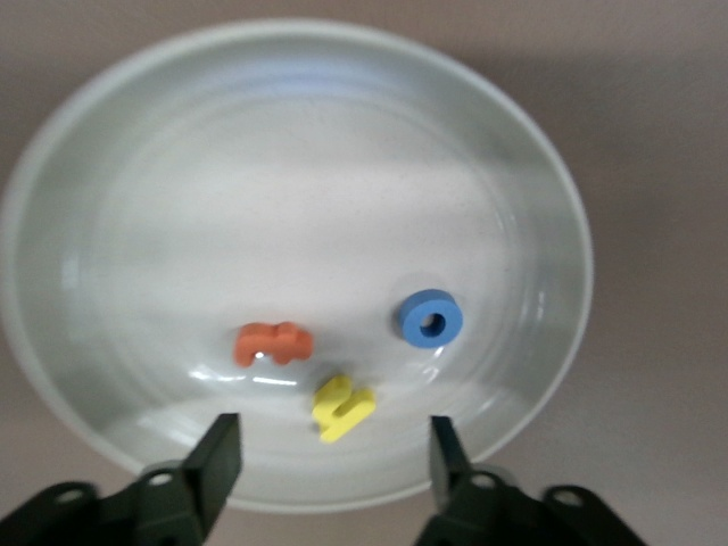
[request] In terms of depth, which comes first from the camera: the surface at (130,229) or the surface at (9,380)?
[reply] surface at (130,229)
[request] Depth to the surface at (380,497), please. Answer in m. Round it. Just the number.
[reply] 0.21
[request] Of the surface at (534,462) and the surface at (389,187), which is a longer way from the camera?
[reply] surface at (534,462)
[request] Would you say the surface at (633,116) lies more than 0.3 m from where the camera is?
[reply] Nope.
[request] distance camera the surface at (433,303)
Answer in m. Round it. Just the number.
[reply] 0.18
